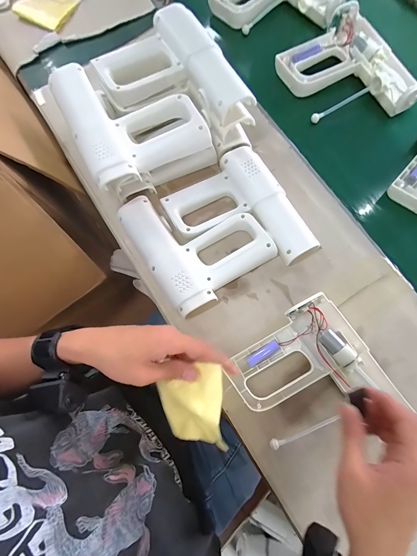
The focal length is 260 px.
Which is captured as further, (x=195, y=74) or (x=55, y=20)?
(x=55, y=20)

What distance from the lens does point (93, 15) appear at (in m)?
0.648

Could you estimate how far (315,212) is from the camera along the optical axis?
0.428 metres

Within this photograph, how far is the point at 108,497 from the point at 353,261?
0.443m

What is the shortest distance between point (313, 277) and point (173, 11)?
18.37 inches

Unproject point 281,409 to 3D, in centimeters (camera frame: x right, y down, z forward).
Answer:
(10.9, 19.5, 35.7)

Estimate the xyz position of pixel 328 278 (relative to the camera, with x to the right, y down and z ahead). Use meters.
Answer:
(0.193, 0.005, 0.400)

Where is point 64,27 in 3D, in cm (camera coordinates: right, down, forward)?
(-27.3, -48.3, 60.5)

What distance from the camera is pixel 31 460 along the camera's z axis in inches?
9.58

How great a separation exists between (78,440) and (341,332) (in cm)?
36.5

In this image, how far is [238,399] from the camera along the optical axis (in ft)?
1.201

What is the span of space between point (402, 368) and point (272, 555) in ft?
2.085

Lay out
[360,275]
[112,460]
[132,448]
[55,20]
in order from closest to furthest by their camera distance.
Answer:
[112,460] → [132,448] → [360,275] → [55,20]

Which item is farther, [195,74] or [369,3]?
[369,3]

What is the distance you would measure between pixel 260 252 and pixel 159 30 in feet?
1.252

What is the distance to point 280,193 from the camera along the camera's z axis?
0.421m

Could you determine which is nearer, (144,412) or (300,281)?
(300,281)

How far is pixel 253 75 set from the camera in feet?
2.012

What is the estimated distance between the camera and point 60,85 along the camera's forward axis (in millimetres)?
432

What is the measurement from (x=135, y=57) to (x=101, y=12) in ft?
1.020

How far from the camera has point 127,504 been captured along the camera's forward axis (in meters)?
0.281

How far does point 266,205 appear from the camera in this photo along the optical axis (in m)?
0.422

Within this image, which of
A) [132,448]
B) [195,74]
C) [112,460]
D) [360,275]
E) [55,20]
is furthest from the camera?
[55,20]
